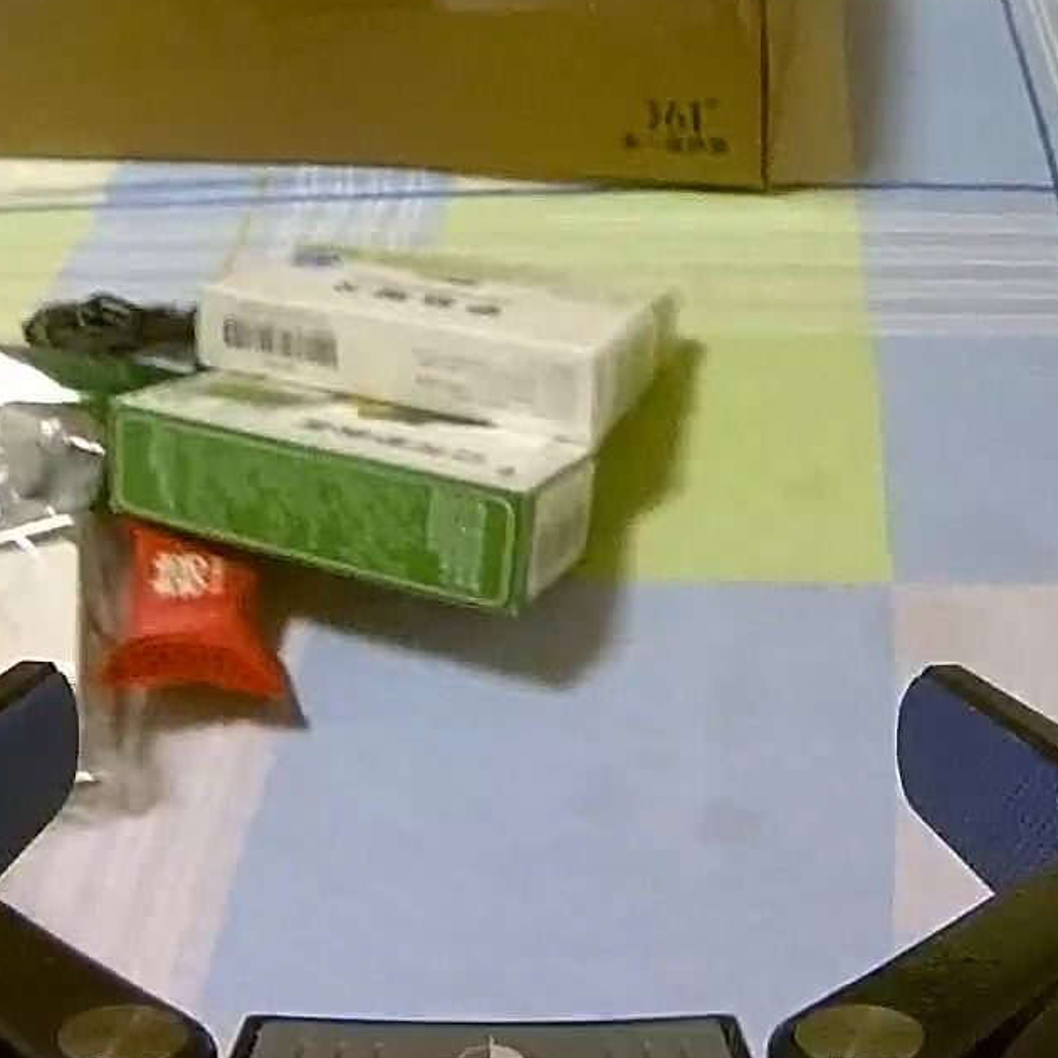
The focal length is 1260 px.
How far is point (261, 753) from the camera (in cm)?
29.4
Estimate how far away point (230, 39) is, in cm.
44.3
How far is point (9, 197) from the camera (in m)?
0.50
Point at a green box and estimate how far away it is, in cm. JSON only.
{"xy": [351, 497], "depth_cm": 29.0}
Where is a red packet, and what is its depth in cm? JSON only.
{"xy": [192, 615], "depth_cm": 29.9}
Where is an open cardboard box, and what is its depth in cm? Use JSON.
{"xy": [377, 19], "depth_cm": 41.9}
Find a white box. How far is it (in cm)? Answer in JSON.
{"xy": [435, 346], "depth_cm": 32.7}
